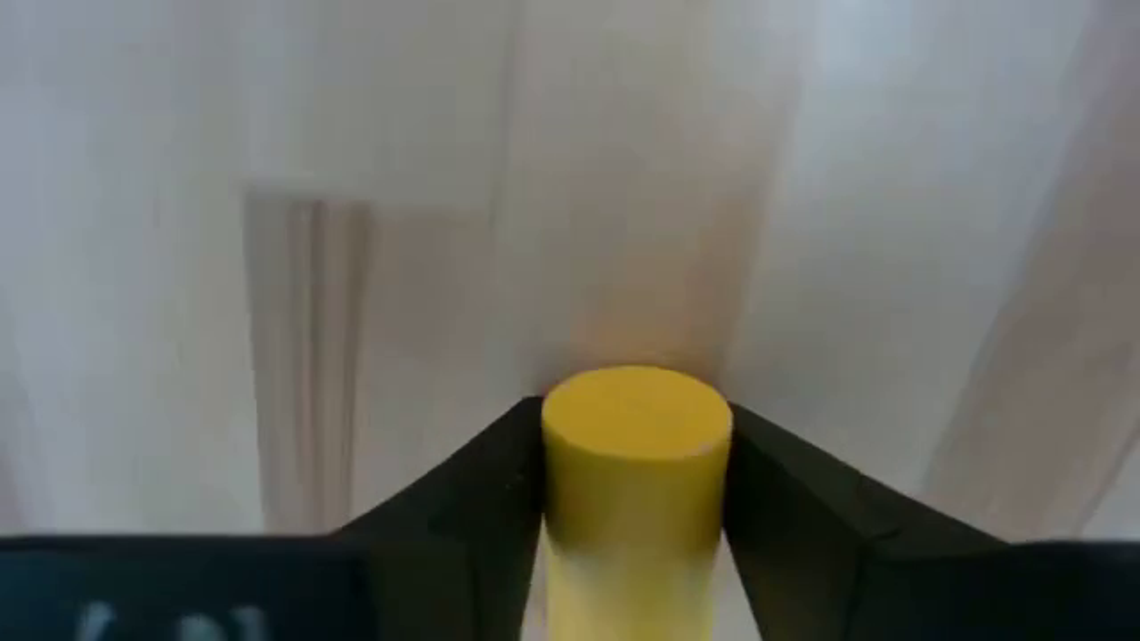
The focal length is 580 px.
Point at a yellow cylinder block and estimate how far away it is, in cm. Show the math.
Pixel: (638, 467)
Edges: (547, 503), (722, 503)
Size in the image = 722 − 547 = 175 px
Actual size ≈ 2.7 cm
Depth = focal length × actual size / size in the image = 580 × 2.7 / 175 = 8.9 cm
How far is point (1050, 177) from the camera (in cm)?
9.2
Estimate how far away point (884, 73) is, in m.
0.089
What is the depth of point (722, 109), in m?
0.092
